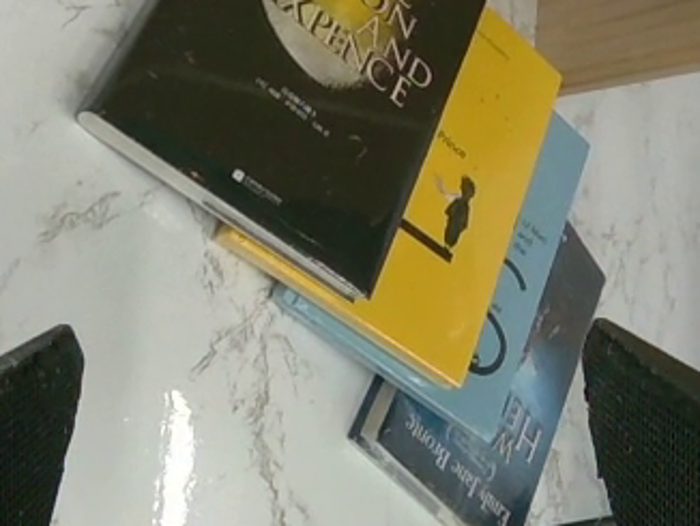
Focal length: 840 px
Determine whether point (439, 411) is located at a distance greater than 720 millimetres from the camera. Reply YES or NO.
NO
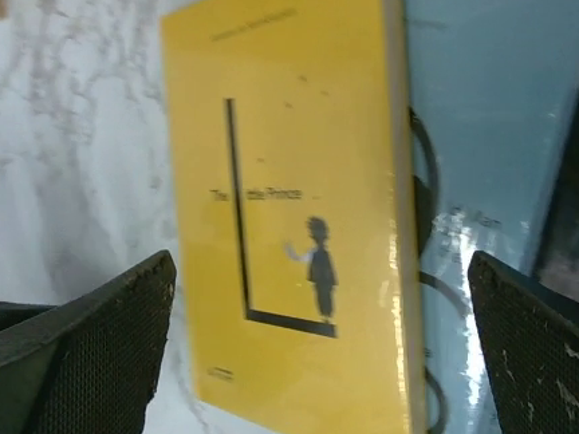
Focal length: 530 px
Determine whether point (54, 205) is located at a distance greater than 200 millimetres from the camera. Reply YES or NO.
YES
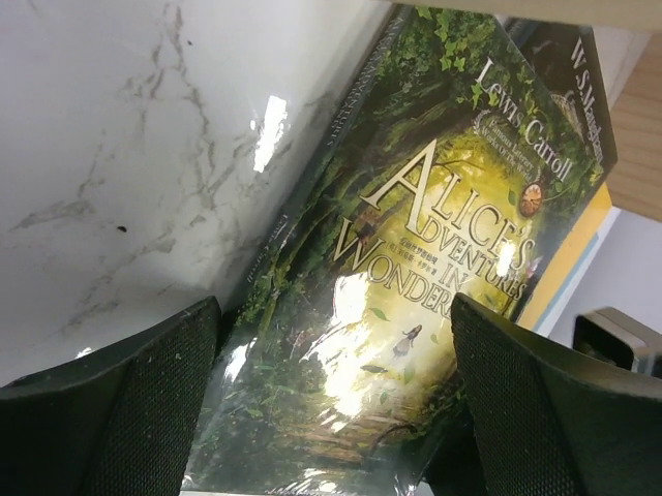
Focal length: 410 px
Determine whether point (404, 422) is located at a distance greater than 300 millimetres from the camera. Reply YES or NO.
NO
